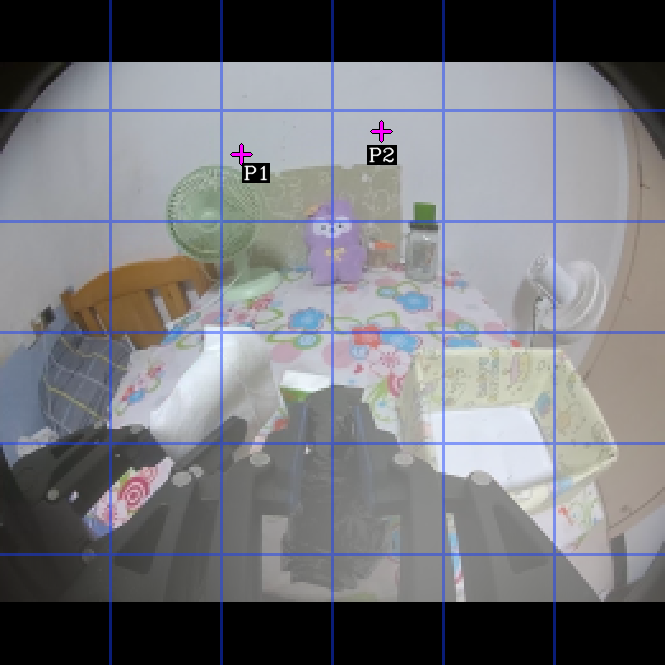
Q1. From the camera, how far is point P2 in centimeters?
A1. 47.5cm.

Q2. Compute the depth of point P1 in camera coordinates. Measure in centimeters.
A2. 51.8cm.

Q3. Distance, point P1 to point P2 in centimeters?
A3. 37.4cm.

